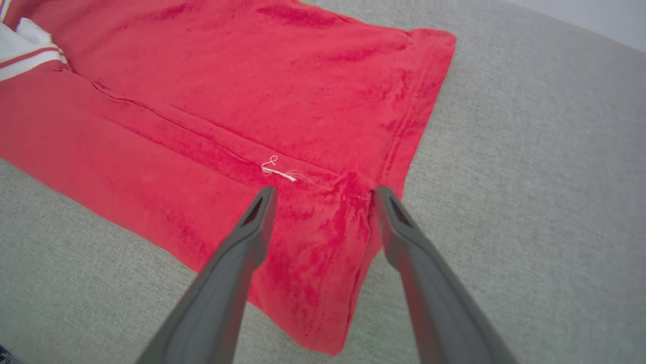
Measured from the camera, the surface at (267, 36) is 0.217 meters away.
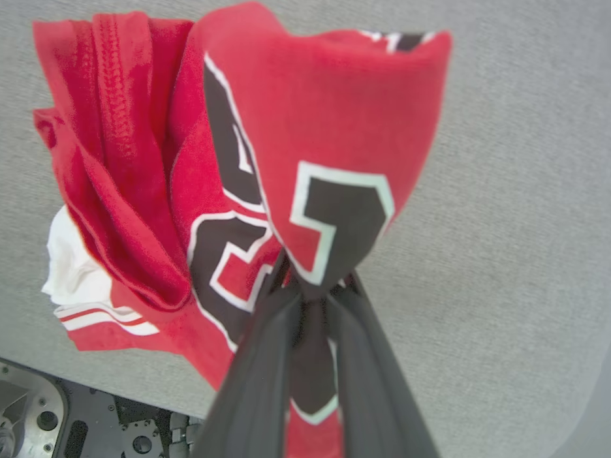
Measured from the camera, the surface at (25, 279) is 0.192 meters away.
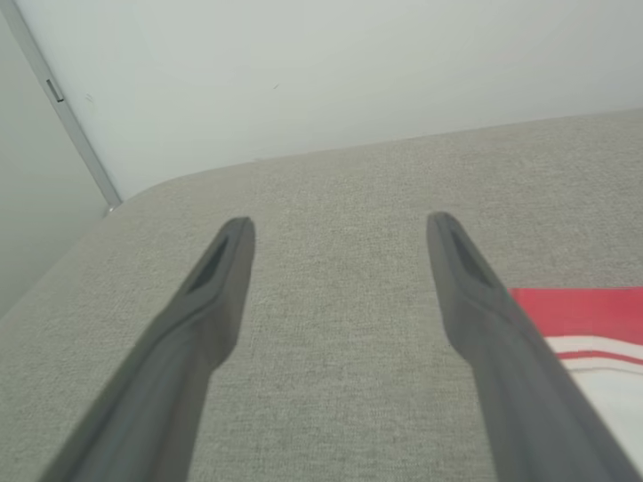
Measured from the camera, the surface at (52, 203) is 0.706 meters away.
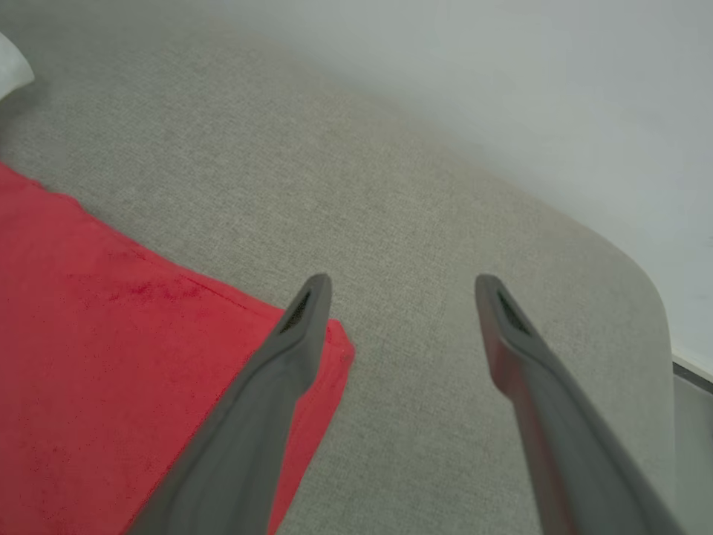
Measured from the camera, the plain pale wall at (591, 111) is 0.404 meters away.
